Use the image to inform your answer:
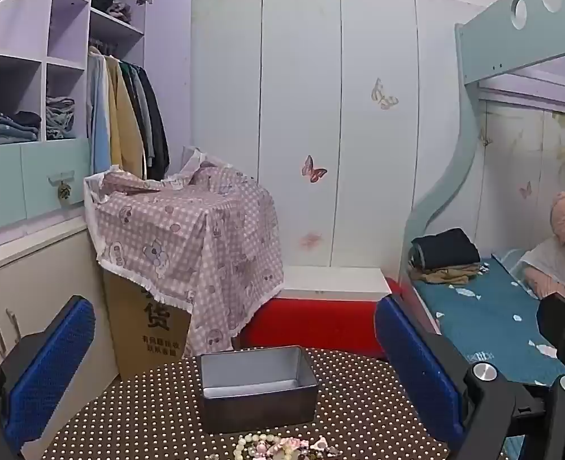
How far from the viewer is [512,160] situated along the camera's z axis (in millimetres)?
1582

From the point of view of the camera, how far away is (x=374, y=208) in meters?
1.745

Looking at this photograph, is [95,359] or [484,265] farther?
[484,265]

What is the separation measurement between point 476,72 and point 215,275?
1.438m

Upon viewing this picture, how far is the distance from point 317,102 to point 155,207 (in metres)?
0.989

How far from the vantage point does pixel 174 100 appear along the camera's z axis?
161.3cm

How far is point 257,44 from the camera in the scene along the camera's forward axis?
5.183 ft

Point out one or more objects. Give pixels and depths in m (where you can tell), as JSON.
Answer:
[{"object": "pink checked cloth", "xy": [191, 229], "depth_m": 1.028}, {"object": "pale bead bracelet", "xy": [256, 455]}, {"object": "open grey metal box", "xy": [257, 387]}, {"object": "red stool", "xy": [310, 325], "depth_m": 1.543}]

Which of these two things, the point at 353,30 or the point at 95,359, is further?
the point at 353,30

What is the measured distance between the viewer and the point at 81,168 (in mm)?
1143

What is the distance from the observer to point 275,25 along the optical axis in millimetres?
1547

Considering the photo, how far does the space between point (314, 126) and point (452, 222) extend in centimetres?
88.2

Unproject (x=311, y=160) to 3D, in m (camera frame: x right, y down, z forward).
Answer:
(0.145, -0.342, 1.715)

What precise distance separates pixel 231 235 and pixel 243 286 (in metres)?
0.252

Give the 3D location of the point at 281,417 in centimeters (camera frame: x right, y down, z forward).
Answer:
(0.5, 24.1, 40.5)

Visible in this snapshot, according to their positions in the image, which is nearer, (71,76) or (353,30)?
(71,76)

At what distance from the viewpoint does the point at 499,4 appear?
37.76 inches

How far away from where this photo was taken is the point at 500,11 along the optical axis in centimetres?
97.4
